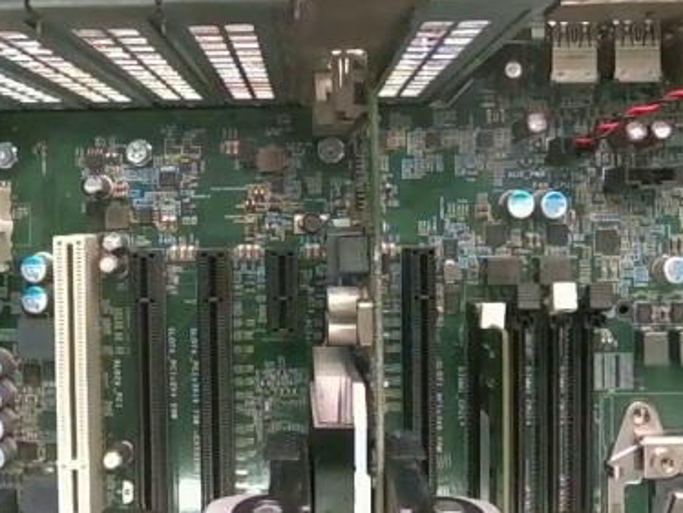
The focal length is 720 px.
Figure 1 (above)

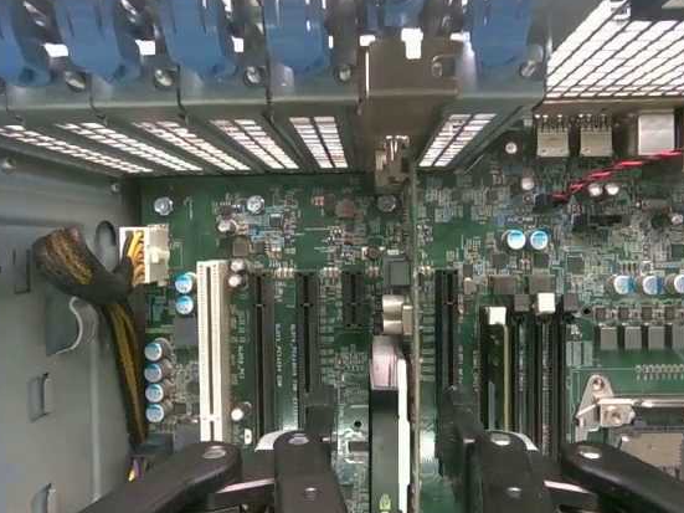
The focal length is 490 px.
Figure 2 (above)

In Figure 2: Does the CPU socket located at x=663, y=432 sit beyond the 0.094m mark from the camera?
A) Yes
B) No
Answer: A
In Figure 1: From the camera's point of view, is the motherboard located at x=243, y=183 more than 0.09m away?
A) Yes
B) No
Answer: A
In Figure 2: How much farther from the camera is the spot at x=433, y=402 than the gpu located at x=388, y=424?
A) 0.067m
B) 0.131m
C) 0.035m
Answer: A
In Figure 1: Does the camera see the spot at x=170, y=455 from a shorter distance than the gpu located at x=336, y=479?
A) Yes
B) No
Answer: B
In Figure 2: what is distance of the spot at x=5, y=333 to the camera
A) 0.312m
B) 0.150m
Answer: B
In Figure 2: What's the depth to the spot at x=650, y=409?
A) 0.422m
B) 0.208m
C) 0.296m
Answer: B
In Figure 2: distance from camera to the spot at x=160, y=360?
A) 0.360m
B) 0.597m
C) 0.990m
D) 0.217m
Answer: D
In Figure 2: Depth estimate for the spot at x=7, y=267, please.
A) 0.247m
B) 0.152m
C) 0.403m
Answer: B
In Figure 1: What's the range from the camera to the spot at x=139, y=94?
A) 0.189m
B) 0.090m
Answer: A
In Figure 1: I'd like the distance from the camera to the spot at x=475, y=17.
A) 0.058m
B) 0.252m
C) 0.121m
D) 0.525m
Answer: C
